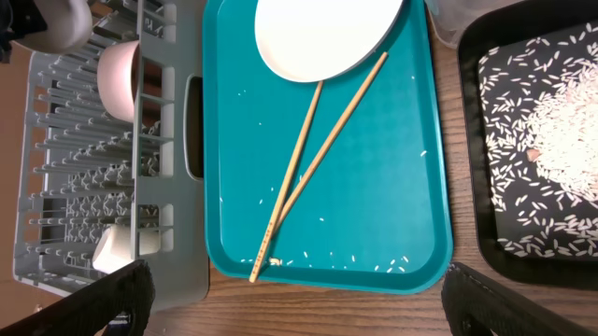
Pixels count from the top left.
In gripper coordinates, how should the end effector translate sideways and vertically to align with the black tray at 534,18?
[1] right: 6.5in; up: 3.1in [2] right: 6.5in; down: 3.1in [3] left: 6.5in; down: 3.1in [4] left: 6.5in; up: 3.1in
[1] right: 6.5in; up: 3.1in
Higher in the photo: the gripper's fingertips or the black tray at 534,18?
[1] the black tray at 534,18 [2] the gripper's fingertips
[1] the black tray at 534,18
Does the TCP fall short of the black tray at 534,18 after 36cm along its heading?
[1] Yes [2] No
[2] No
